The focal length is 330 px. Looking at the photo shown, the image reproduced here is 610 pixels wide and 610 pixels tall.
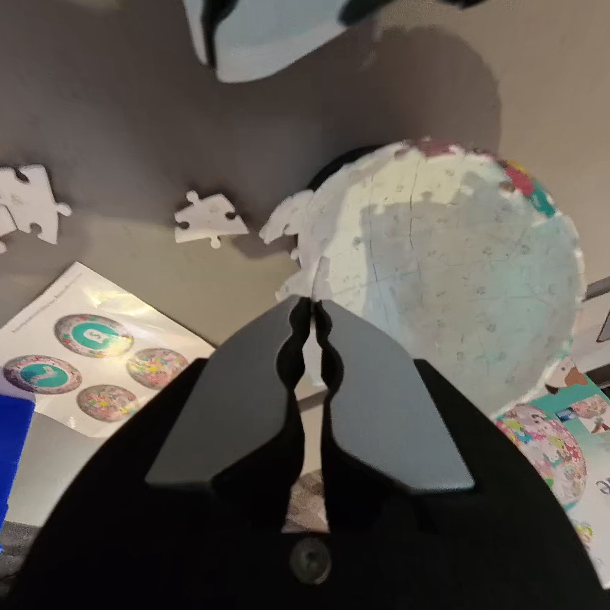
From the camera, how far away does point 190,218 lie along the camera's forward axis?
187 mm

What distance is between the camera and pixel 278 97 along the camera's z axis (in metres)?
0.161

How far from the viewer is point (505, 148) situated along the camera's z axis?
196 mm

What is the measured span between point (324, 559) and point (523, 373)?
4.88 inches

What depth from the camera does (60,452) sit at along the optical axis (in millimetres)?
310

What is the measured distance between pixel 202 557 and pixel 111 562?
0.015m

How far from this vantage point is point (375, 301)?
0.166m

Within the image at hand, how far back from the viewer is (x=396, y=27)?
0.500 ft

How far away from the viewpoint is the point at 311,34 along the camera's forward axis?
0.091m

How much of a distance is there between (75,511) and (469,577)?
2.55 inches

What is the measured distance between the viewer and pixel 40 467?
0.321m

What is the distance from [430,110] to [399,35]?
0.037 metres

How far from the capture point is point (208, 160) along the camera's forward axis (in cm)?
17.3

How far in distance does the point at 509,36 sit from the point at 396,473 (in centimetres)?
20.0

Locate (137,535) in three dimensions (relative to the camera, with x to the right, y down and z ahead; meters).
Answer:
(-0.027, 0.038, 0.053)

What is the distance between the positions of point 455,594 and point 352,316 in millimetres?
80

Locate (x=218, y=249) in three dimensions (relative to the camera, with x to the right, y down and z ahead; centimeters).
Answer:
(-5.1, -3.2, 20.5)

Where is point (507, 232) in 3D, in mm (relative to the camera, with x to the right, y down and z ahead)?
(73, -25, 120)
